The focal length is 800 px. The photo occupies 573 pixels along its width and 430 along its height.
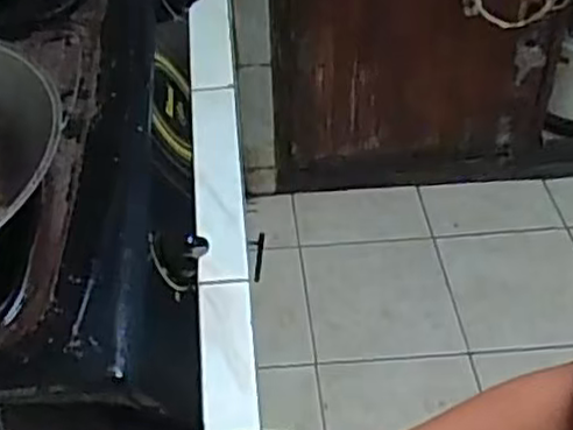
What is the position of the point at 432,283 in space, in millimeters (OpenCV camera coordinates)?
(295, 135, 1683)

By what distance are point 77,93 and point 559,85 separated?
4.478ft

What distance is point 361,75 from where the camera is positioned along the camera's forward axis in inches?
65.43

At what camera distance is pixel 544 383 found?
468mm

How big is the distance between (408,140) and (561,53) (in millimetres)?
389

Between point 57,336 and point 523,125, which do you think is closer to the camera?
point 57,336

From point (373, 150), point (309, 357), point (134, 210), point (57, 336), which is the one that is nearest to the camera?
point (57, 336)

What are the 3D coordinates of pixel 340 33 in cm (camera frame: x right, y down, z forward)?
(10.9, -36.6, 158.6)

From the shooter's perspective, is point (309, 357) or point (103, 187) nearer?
point (103, 187)

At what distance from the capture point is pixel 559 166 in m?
1.89

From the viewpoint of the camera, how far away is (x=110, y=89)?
74.9 cm

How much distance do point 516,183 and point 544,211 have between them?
10.4 cm

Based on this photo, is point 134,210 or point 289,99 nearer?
point 134,210

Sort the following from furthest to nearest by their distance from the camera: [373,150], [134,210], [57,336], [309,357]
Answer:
[373,150] → [309,357] → [134,210] → [57,336]

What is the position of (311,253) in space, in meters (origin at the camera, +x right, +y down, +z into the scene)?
(0.051, 0.079, 1.740)

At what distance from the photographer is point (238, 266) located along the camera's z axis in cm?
76.2

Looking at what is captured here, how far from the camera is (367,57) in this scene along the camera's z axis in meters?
1.64

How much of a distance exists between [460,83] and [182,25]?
3.024ft

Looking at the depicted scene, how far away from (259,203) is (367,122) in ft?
1.01

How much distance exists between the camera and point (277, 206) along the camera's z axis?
5.999ft

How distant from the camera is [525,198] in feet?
6.08

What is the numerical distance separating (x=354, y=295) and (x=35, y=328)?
1.14 meters

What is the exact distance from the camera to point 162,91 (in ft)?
2.62
